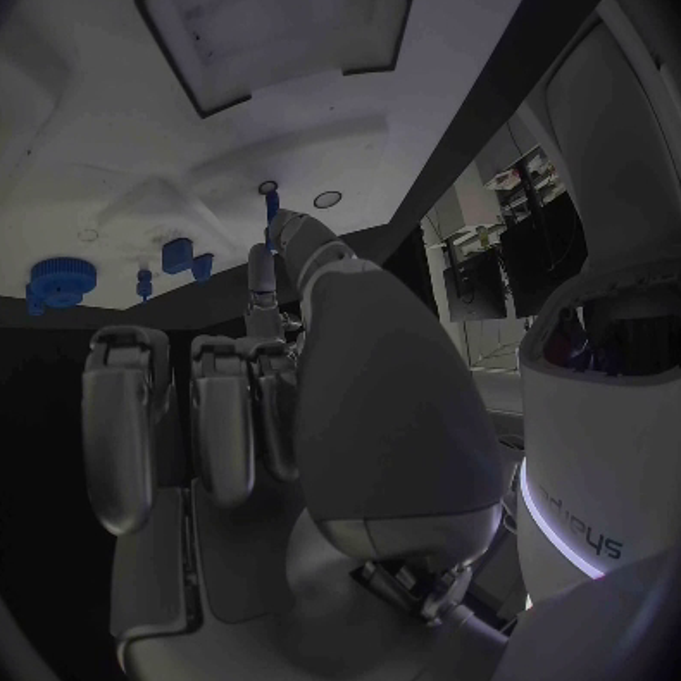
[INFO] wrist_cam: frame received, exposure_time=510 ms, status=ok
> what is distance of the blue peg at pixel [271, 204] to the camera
Approx. 11.8 cm.
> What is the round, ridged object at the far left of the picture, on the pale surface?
A blue gear
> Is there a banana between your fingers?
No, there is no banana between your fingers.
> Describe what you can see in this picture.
A grey robotic hand holds a small blue piece against a pale surface with a few other blue parts on it, with a white robot arm on the right and cluttered shelves in the dim background.
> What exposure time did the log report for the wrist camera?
The log reported an exposure time of 510 ms.
